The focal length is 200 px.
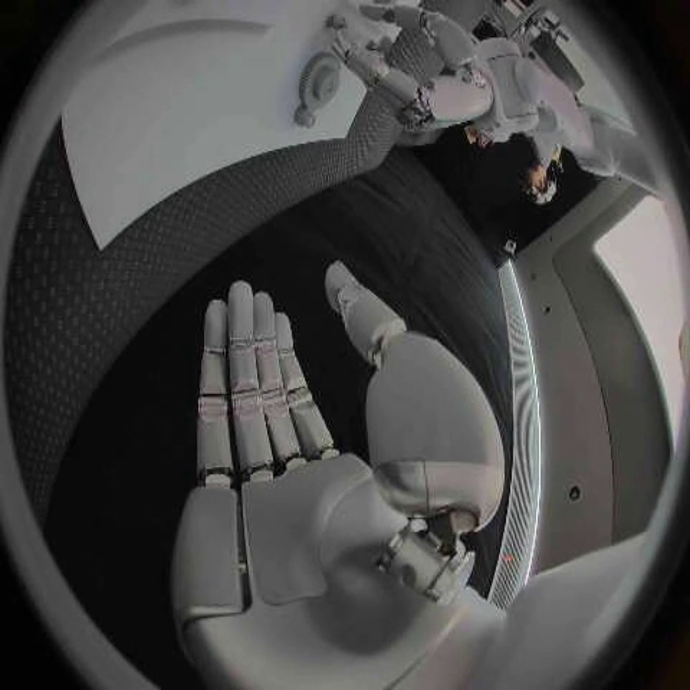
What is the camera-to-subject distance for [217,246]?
0.216 meters

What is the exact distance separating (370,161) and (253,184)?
1.576 feet

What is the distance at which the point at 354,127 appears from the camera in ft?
0.950

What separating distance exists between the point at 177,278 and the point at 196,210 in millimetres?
72

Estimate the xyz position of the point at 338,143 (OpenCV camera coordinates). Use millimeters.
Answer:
(-6, -305, 293)

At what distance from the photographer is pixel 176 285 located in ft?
0.591

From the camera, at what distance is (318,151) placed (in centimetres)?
26.7

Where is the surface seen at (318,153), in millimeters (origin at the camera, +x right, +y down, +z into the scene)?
(-40, -260, 269)

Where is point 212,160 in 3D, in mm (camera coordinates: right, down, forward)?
(-120, -134, 123)

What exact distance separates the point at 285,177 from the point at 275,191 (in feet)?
0.078

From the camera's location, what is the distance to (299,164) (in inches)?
9.95

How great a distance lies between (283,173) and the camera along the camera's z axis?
237mm

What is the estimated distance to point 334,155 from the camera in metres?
0.319

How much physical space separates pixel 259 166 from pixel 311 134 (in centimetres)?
9.2

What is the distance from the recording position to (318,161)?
29.1 cm

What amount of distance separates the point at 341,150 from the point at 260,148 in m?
0.234

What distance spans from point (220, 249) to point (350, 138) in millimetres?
311

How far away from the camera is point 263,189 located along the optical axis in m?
0.224
